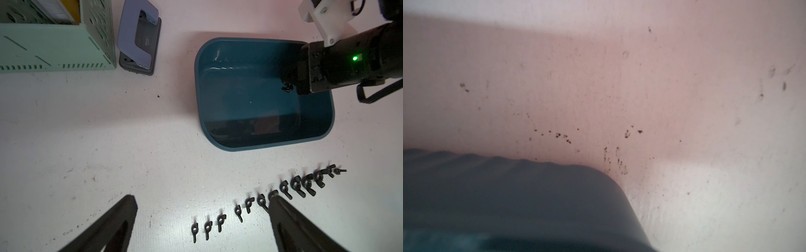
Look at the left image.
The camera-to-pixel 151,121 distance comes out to 24.4 centimetres.
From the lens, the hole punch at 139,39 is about 24.2 centimetres away.
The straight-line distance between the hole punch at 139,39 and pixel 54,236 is 30.6 centimetres.
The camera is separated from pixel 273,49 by 25.1 centimetres.
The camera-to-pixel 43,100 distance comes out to 21.5 centimetres.
